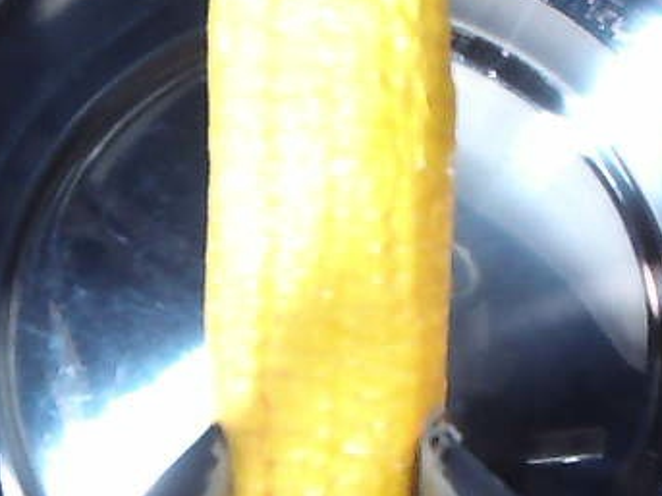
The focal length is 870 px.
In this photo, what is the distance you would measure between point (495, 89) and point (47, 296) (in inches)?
4.19

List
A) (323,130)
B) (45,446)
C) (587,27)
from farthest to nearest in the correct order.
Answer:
(45,446), (587,27), (323,130)

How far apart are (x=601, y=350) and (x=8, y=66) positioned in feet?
0.434

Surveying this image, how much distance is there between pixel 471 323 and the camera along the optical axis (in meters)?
0.186

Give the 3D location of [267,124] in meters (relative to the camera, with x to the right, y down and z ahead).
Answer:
(-0.009, -0.018, 0.125)

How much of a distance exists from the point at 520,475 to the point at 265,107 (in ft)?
0.340

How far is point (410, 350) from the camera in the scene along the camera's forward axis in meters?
0.127

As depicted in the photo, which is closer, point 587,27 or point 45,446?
point 587,27

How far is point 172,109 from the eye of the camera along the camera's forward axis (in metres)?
0.188

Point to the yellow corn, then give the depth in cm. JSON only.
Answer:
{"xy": [329, 207], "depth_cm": 12.4}

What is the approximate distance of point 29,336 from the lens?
18.8cm

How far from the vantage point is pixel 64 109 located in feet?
0.580

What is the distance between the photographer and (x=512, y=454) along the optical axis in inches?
7.25

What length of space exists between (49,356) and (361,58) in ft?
0.349

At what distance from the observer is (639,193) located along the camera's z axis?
18.0 cm

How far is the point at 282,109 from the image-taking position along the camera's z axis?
0.124 meters

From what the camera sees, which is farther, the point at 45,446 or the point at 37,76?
the point at 45,446

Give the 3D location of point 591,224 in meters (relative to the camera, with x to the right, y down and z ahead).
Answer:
(0.056, -0.005, 0.186)
